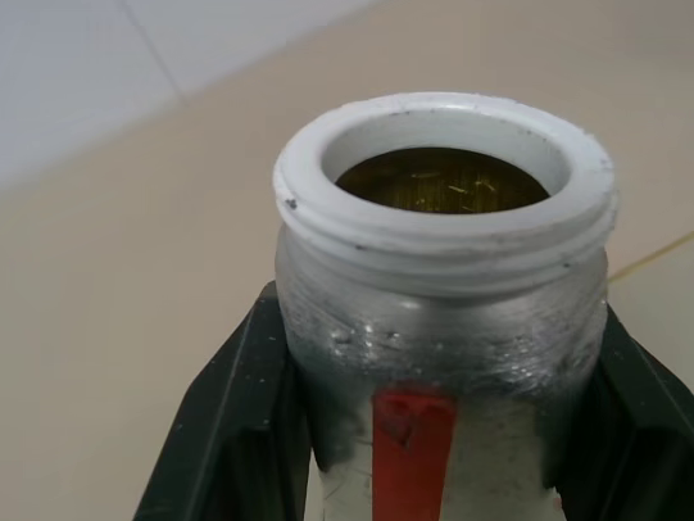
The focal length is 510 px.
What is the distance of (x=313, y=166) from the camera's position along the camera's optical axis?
0.202 ft

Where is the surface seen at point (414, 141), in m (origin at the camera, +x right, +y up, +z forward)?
(0.010, 0.017, 0.072)

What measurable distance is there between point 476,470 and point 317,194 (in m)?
0.040

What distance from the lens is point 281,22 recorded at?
451 millimetres

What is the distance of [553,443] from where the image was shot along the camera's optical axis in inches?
2.60

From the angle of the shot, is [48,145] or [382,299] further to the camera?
[48,145]

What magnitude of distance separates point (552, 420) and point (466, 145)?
39mm

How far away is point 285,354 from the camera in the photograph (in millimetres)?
68

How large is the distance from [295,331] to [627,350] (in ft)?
0.148

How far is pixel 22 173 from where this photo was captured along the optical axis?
17.74 inches

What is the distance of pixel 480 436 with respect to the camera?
0.061m

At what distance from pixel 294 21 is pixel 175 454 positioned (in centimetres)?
46.3

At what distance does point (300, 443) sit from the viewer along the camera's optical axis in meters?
0.070

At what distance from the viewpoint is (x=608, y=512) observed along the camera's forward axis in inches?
2.59

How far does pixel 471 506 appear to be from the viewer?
69 mm

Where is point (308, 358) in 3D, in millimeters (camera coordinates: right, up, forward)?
(-5, -12, 65)

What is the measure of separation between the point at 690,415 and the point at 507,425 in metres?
0.022

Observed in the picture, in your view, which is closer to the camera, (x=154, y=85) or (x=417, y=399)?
(x=417, y=399)

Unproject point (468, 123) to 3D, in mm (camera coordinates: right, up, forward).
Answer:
(17, 19, 69)

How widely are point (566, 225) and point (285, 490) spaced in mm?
48

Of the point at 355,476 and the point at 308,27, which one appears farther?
the point at 308,27
